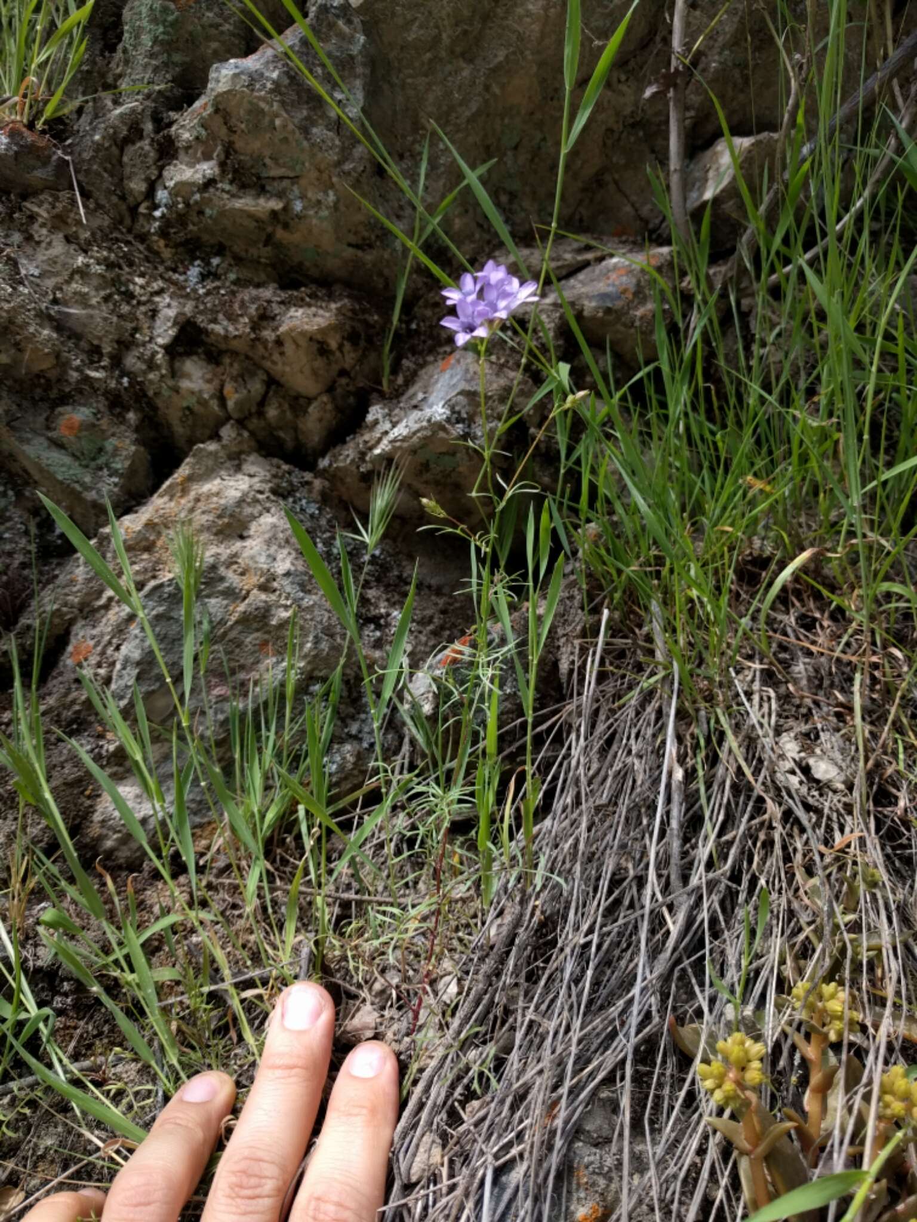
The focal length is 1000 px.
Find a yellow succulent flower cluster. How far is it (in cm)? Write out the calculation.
Location: (732, 1070)
Endpoints: (713, 1100), (752, 1040)
Size in the image = sqrt((752 - 713)^2 + (1100 - 1040)^2) = 72 px
Real size: about 1.8 cm
Distance = focal length * real size / size in the image = 1000 * 1.8 / 72 = 25.0 cm
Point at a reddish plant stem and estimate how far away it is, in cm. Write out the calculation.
Location: (756, 1162)
Endpoints: (748, 1108), (763, 1207)
Size in the image = sqrt((763 - 748)^2 + (1207 - 1108)^2) = 100 px
Real size: about 2.6 cm
Distance = focal length * real size / size in the image = 1000 * 2.6 / 100 = 26.0 cm
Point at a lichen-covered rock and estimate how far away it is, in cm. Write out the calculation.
Location: (233, 614)
Endpoints: (49, 720), (387, 544)
Size in the image = sqrt((387 - 49)^2 + (720 - 544)^2) = 381 px
Real size: about 15.4 cm
Distance = focal length * real size / size in the image = 1000 * 15.4 / 381 = 40.4 cm
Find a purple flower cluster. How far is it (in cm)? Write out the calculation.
Location: (485, 301)
Endpoints: (449, 327), (533, 280)
Size in the image = sqrt((533 - 449)^2 + (327 - 280)^2) = 96 px
Real size: about 3.3 cm
Distance = focal length * real size / size in the image = 1000 * 3.3 / 96 = 34.4 cm
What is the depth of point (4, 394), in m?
0.41
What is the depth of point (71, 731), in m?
0.39
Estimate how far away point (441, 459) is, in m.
0.42
